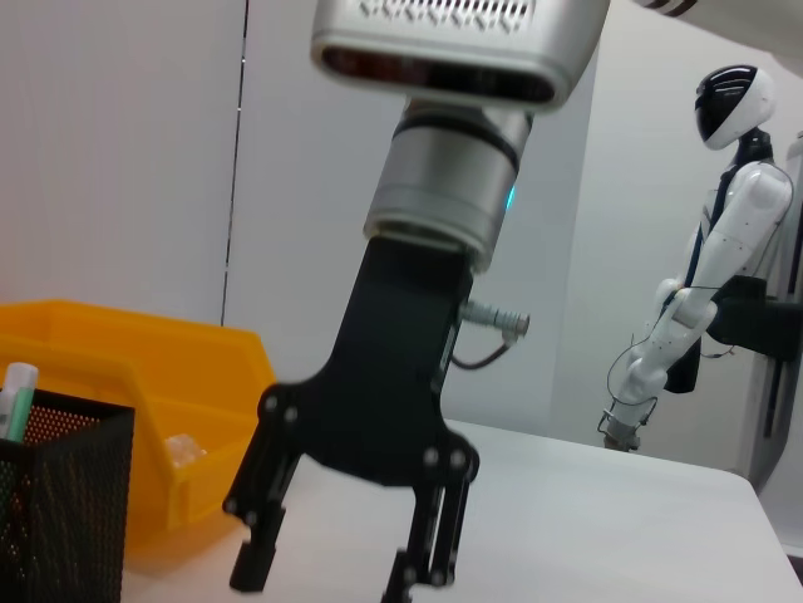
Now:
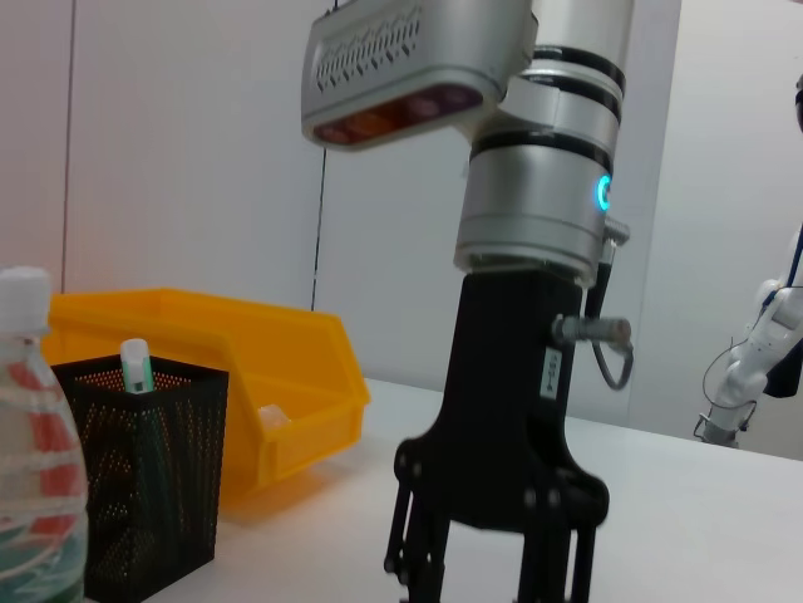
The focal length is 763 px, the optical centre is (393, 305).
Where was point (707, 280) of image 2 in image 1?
[609, 279]
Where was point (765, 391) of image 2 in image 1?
[666, 387]
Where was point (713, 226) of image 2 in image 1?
[615, 227]
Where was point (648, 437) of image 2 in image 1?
[571, 448]
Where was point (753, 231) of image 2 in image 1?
[652, 232]
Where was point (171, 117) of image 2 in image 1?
[63, 110]
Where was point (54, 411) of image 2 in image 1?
out of view
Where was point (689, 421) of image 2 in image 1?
[592, 416]
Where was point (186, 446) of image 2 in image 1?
[84, 499]
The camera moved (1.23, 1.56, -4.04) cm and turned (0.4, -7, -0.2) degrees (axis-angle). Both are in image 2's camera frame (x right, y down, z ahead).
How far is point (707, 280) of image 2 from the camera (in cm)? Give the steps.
In image 1: (609, 279)
Lens distortion: small
With the camera's turn undone = (609, 279) rotated by (-0.4, 7, 0.2) degrees = (714, 284)
Disparity in x = 714 - 707 = 7 px, too small to triangulate
Depth ≈ 238.6 cm
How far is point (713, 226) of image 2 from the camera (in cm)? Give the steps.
In image 1: (615, 227)
Lens distortion: small
With the camera's turn undone = (615, 227) rotated by (-0.4, 7, 0.2) degrees = (720, 230)
Disparity in x = 720 - 713 = 7 px, too small to triangulate
Depth ≈ 236.5 cm
